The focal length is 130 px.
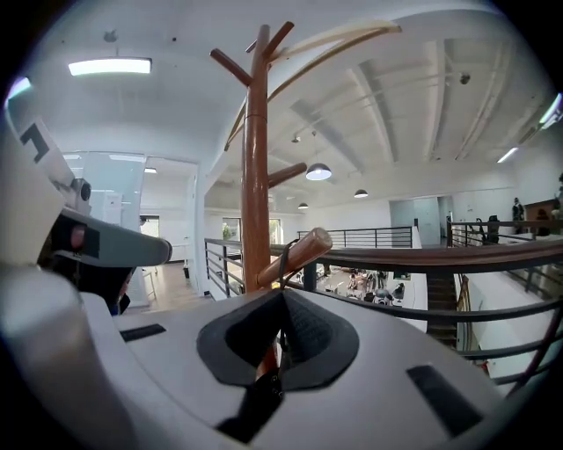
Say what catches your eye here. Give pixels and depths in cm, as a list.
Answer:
- short peg (296, 256): 11.4 cm

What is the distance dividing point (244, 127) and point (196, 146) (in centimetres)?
273.8

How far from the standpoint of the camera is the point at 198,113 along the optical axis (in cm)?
185.7

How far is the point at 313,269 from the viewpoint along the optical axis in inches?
25.55

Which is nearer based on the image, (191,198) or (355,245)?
(191,198)

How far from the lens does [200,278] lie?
2138 mm

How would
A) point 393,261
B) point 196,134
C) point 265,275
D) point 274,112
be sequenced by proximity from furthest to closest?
point 196,134 → point 274,112 → point 393,261 → point 265,275

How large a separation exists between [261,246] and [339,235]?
601.9 cm

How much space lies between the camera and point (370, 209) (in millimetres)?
4571

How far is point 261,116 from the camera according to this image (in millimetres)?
146

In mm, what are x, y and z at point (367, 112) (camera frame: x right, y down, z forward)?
(1770, -2327, 2025)

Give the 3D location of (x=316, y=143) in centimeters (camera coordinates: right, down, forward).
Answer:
(86.6, -208.0, 310.4)

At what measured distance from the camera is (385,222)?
4.172 meters

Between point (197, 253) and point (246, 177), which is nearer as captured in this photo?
point (246, 177)

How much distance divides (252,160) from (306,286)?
688mm

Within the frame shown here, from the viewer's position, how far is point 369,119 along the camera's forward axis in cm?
218.6

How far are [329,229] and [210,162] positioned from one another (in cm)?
529.3

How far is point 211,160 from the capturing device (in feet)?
7.280
